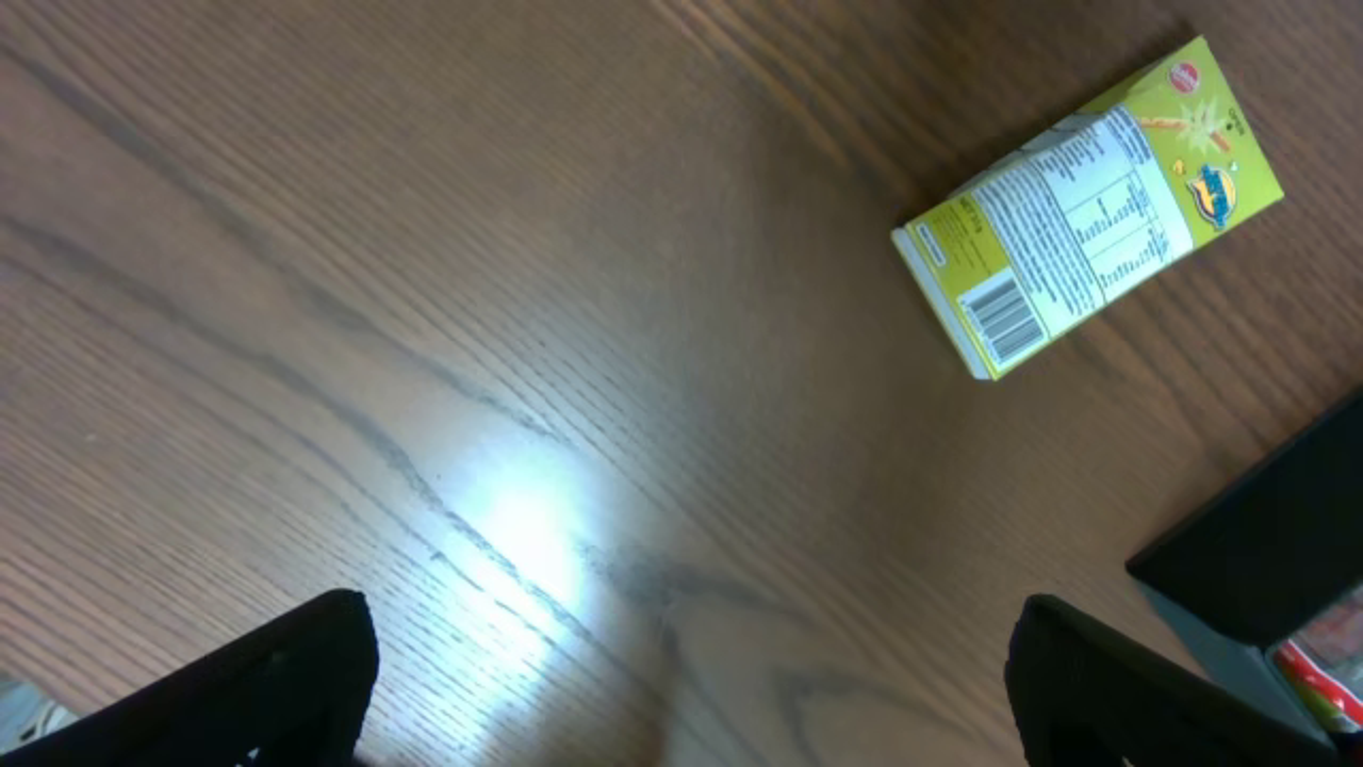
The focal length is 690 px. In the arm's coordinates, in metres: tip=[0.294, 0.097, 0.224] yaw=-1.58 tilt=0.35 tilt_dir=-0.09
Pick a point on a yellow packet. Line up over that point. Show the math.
Yellow packet: at (1142, 177)
Where the gripper would land: (668, 400)
Error right in the picture ~ 0.197 m
Error up in the picture ~ 0.101 m
Picture right, in the arm's axes = (cos(yaw), sin(yaw)) = (cos(-1.58), sin(-1.58)) = (-0.009, -1.000)
Picture up, in the arm's axes = (-sin(yaw), cos(yaw)) = (1.000, -0.009)
Move = error right * picture right + error up * picture up = 0.197 * (-0.009, -1.000) + 0.101 * (1.000, -0.009) = (0.099, -0.198) m
Goal = tip + move = (0.294, 0.097) + (0.099, -0.198) = (0.393, -0.101) m
Distance to move = sqrt(0.099**2 + (-0.198)**2) = 0.221 m
Lined up already (within 0.02 m)? 0.221 >= 0.02, so no
